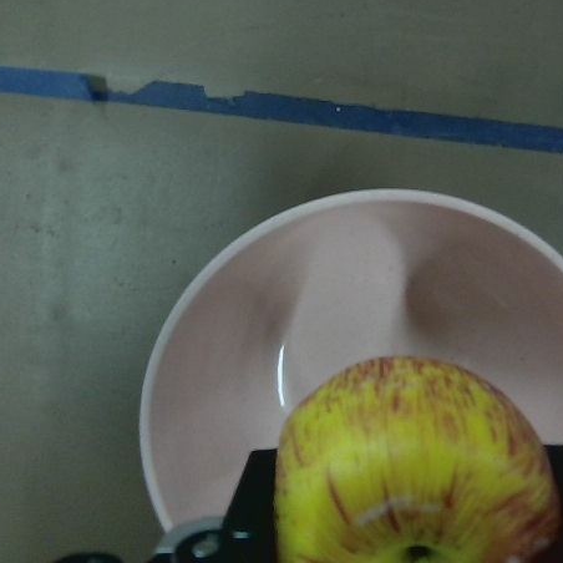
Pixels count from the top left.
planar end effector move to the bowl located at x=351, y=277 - 1 inch to the left / 2 inches up
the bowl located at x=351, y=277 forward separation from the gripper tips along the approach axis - 3 inches
